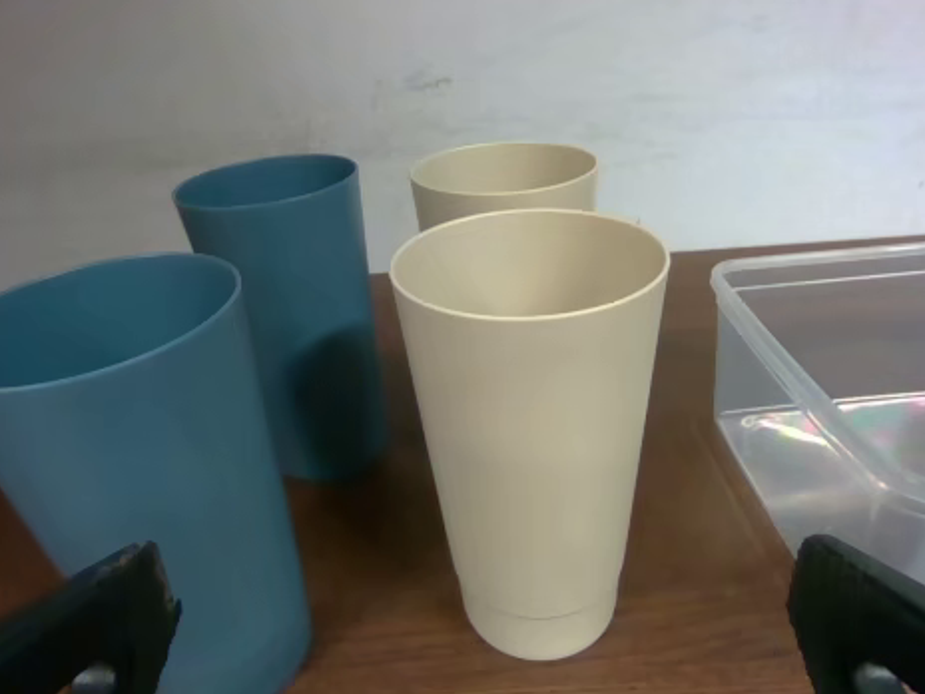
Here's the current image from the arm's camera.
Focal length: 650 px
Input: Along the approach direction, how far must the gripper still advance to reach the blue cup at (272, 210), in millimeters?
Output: Something like 208 mm.
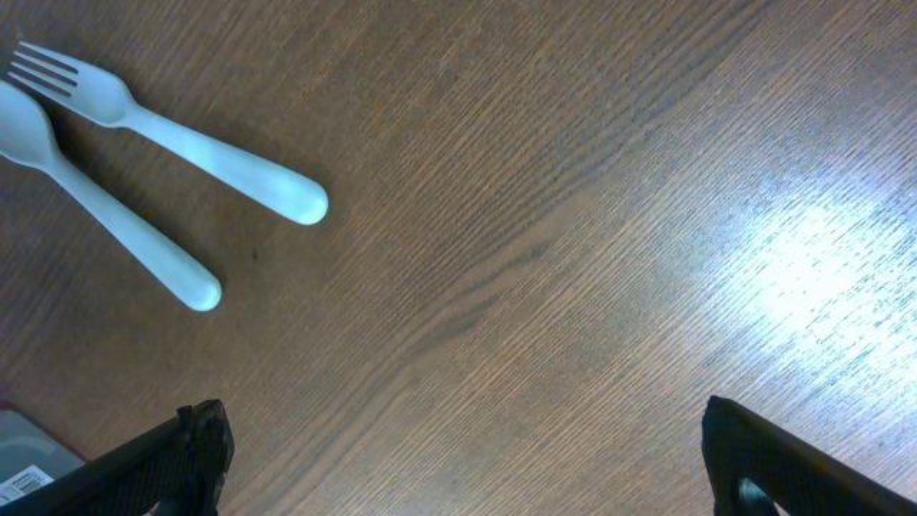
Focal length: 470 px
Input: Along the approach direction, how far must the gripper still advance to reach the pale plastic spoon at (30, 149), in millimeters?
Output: Something like 157 mm.
